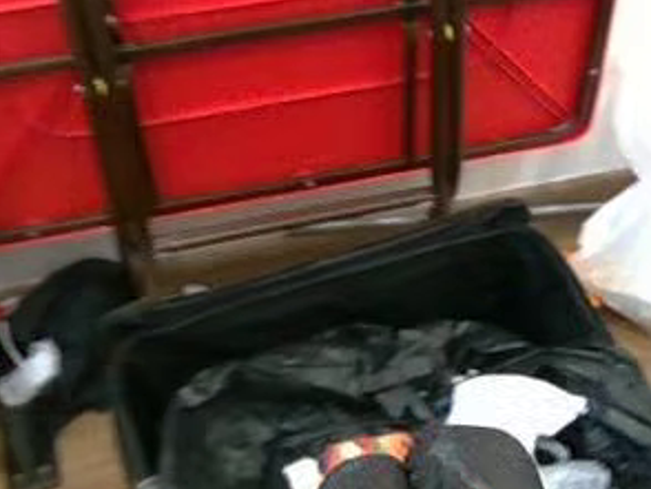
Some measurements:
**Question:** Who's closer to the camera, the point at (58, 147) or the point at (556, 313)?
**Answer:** The point at (556, 313)

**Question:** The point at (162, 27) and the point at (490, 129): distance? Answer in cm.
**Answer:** 45.1 cm

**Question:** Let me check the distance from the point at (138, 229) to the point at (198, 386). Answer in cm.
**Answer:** 29.4 cm

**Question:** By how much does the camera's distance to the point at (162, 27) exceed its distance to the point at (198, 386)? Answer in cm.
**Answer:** 15.1 cm

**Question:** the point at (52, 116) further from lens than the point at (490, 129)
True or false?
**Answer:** False

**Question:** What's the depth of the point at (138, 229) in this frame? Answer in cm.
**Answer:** 109.0 cm

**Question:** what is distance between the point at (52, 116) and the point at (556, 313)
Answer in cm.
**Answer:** 60.6 cm

